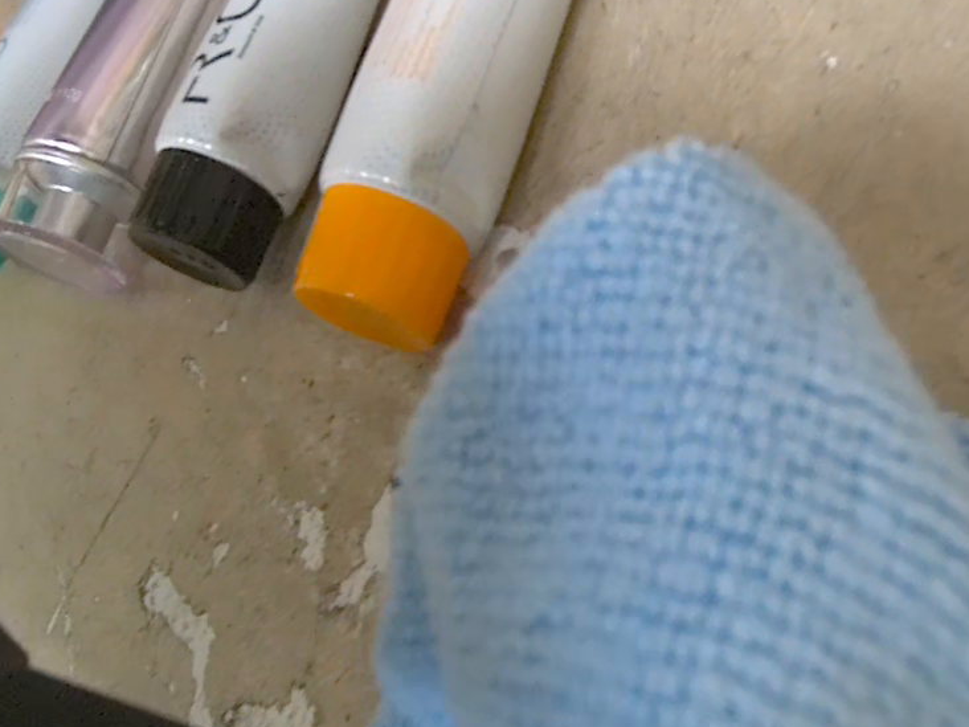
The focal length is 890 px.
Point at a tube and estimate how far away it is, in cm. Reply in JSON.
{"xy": [248, 121], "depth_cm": 19.4}
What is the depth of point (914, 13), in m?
0.141
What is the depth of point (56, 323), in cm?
26.6
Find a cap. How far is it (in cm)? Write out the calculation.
Pixel: (380, 269)
Edges: (309, 239), (454, 294)
Apparent span = √((454 - 309)² + (294 - 239)²) = 155 px
Real span ≈ 2.7 cm
Distance from the camera = focal length × real span / apparent span = 890 × 2.7 / 155 = 15.5 cm
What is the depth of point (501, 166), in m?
0.169
